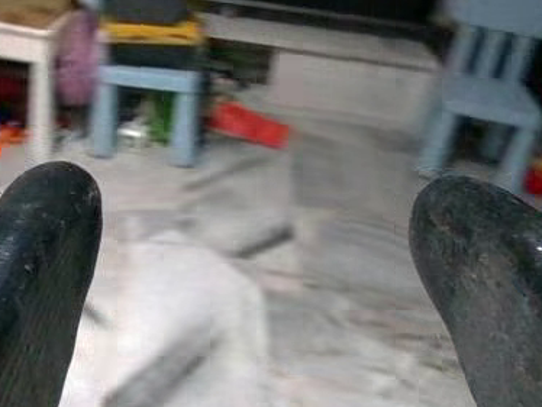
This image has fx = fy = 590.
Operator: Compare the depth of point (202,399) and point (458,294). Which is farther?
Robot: That would be point (202,399).
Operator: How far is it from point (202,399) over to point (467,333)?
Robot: About 109.4cm.
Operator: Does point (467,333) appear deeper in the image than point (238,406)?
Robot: No.
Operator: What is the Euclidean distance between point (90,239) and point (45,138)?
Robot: The distance is about 157.1cm.
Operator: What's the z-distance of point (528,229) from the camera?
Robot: Estimated at 8.1cm.
